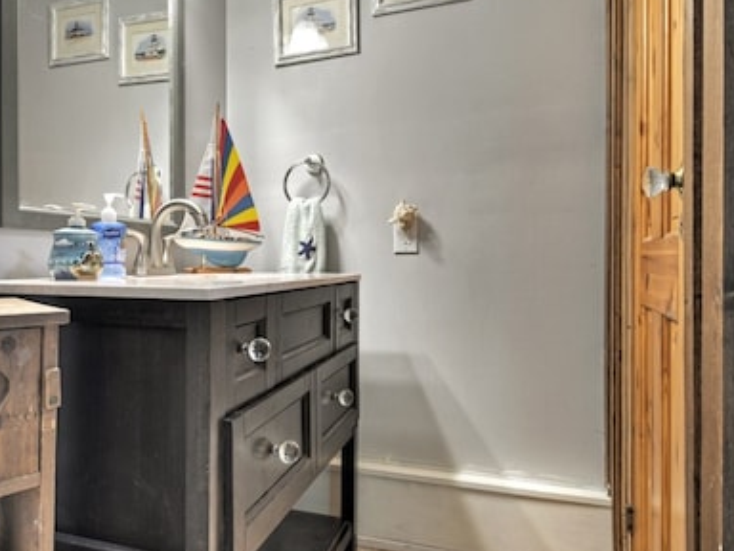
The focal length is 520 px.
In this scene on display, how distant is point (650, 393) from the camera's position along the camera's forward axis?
4.01 feet

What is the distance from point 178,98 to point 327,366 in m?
0.99

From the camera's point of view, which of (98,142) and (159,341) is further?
(98,142)

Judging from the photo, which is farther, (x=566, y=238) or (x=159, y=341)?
(x=566, y=238)

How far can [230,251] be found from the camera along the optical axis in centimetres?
135

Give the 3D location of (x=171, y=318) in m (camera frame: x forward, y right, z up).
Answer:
(0.82, -0.32, -0.07)

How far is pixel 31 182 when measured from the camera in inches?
42.0

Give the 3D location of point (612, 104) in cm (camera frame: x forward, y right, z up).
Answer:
(151, 67, 47)

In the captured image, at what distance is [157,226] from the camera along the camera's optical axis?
1299 mm

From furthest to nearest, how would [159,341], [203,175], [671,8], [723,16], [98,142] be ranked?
[203,175]
[98,142]
[671,8]
[159,341]
[723,16]

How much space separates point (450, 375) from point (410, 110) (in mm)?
885

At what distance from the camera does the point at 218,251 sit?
52.5 inches

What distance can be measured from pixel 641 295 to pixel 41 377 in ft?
4.10

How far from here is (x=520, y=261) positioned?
168cm

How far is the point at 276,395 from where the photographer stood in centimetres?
100

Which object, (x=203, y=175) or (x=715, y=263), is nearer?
(x=715, y=263)

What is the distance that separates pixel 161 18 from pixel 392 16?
2.45ft

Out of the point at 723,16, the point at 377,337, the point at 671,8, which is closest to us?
the point at 723,16

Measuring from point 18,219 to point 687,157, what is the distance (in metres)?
1.17

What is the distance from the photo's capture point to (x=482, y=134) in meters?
1.70

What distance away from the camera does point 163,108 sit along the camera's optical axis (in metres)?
1.55

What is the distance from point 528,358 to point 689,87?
3.64ft

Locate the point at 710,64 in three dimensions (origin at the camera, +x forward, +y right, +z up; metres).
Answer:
(0.64, 0.39, 0.24)
